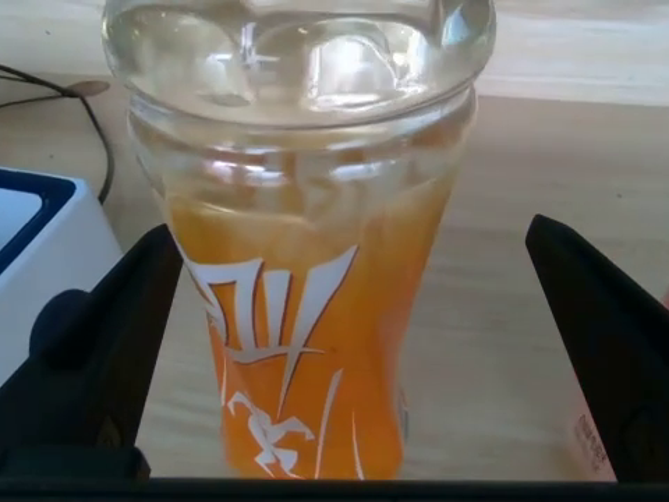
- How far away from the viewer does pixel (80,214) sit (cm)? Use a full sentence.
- Pixel (80,214) lies at roughly 21.7 cm from the camera.
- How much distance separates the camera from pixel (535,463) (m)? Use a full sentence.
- The distance between the lens and pixel (535,463) is 0.198 m.
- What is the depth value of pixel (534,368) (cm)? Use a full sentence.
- Pixel (534,368) lies at roughly 23.2 cm from the camera.
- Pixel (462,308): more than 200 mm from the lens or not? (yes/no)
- yes
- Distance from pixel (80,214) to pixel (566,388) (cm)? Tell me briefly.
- Straight-line distance, pixel (566,388) to pixel (80,214): 25.0 cm.
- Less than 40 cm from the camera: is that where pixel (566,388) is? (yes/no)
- yes
